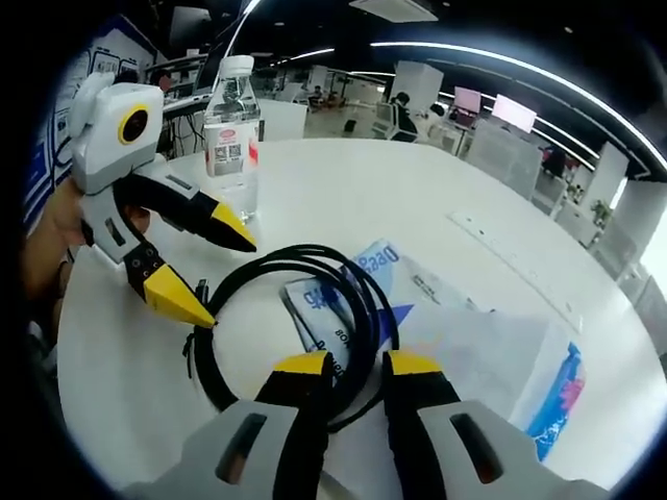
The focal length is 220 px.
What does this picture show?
Two grippers with yellow-tipped jaws are at a white table holding a coiled black cable, some flat packets and a clear plastic bottle.
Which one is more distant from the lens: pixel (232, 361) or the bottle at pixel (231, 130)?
It's the bottle at pixel (231, 130).
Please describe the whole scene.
A wide-angle view looks across a white table where a loop of black cable lies partly over blue and white packets, with a clear bottle standing behind it. Grey and black grippers with yellow tips reach in from the left and from the bottom of the view. Behind the table is a large room with desks, chairs, screens, a few people and long ceiling lights.
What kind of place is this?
An open-plan office
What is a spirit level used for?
It is used to check whether a surface is perfectly horizontal or vertical.
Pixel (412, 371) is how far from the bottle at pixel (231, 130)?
21.0 centimetres
